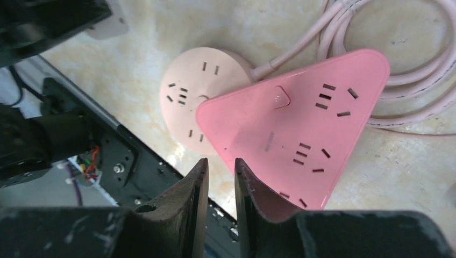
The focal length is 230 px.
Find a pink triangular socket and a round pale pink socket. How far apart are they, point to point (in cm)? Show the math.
Pink triangular socket: at (301, 123), depth ≈ 15.5 cm
Round pale pink socket: at (191, 91), depth ≈ 21.8 cm
Offset across the image ≈ 8.9 cm
Depth offset = 21.8 - 15.5 = 6.3 cm
Straight-line distance = √(offset across the image² + depth offset²) = √(8.9² + 6.3²) = 10.9 cm
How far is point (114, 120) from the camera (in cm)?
31.9
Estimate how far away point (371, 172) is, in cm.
19.6
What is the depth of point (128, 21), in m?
0.268
